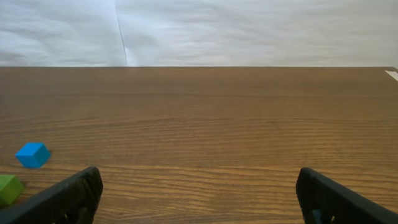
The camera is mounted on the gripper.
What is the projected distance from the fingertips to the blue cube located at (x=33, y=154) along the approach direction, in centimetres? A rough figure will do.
about 15 cm

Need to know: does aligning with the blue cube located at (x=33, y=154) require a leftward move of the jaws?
yes

